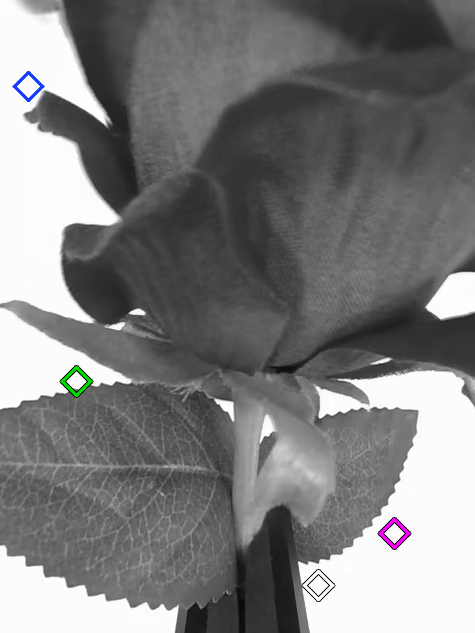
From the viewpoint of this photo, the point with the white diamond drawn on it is 0.316 metres away.
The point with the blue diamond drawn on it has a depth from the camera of 0.245 metres.
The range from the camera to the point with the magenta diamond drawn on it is 0.315 metres.
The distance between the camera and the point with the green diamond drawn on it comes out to 0.276 metres.
